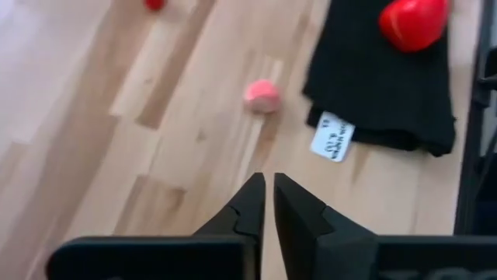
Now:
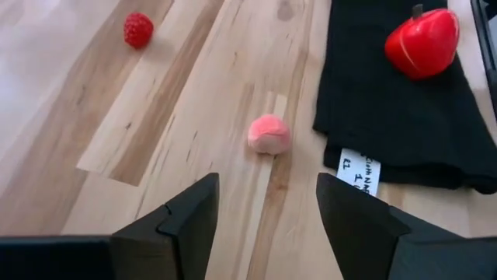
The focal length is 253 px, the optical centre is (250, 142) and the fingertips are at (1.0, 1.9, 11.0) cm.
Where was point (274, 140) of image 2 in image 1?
[267, 101]
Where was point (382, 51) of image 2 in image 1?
[376, 23]
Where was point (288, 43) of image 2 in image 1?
[290, 10]
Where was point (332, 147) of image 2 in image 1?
[315, 109]
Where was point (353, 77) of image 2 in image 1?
[345, 46]
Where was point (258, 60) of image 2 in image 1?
[260, 26]
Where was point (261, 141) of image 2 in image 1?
[255, 102]
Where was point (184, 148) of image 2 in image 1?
[193, 102]
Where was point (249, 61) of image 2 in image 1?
[253, 26]
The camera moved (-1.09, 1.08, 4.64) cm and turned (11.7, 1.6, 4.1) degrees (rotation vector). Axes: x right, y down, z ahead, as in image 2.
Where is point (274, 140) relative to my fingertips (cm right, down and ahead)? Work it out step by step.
Same point in image 1: (267, 101)
Lens distortion: small, but there's too little parallax to triangulate reliably
Estimated depth ≈ 18.1 cm
Right of the camera = (x - centre x) * depth / focal length = (274 - 250) * 18.1 / 253 = 1.7 cm
Down from the camera = (y - centre y) * depth / focal length = (140 - 142) * 18.1 / 253 = -0.1 cm
Offset = (right, down, depth) - fingertips = (1.7, -0.1, 18.1) - (1.0, 1.9, 11.0) = (0.7, -2.0, 7.1) cm
If I closed now, would that point be between the fingertips? no
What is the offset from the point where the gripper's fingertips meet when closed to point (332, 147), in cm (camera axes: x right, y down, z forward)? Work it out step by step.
Same point in image 1: (315, 109)
Lens distortion: small
With the camera's turn undone = (315, 109) rotated by (-11.7, -1.6, -4.1) degrees = (306, 157)
Parallax in x = 306 - 332 = -26 px
Pixels from centre = 306 - 250 = 56 px
Depth = (focal length * move right - pixels from centre * move ahead) / parallax = (253 * (-1.09) - 56 * 4.64) / (-26) = (-275.77 - 259.84) / (-26) = -535.61 / (-26) = 20.6 cm
Right of the camera = (x - centre x) * depth / focal length = (332 - 250) * 20.6 / 253 = 6.7 cm
Down from the camera = (y - centre y) * depth / focal length = (147 - 142) * 20.6 / 253 = 0.4 cm
Offset = (right, down, depth) - fingertips = (6.7, 0.4, 20.6) - (1.0, 1.9, 11.0) = (5.7, -1.5, 9.6) cm
If I closed now, would that point be between the fingertips? no
